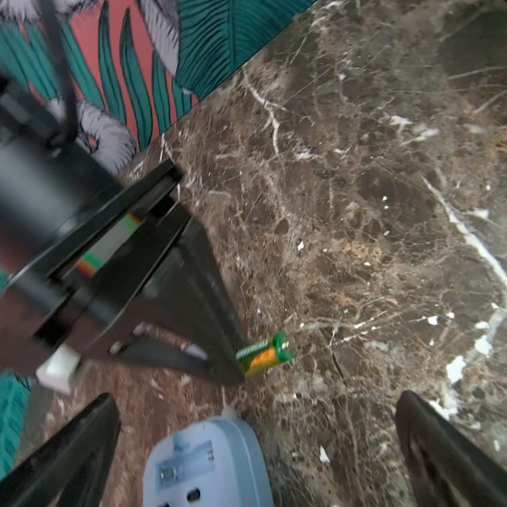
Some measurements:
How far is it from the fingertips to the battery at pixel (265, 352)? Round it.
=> 5 cm
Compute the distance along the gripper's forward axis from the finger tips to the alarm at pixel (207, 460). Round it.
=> 5 cm
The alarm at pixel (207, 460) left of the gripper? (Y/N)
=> Y
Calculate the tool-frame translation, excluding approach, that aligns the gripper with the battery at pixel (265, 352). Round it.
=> right by 1 cm, down by 2 cm
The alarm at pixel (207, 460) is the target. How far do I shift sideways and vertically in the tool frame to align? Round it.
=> left by 3 cm, down by 13 cm
